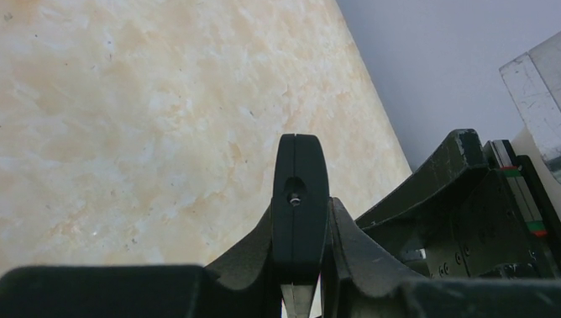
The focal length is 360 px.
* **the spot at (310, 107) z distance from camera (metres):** 0.512
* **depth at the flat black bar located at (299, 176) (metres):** 0.088
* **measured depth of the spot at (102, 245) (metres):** 0.260
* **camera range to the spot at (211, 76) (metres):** 0.382
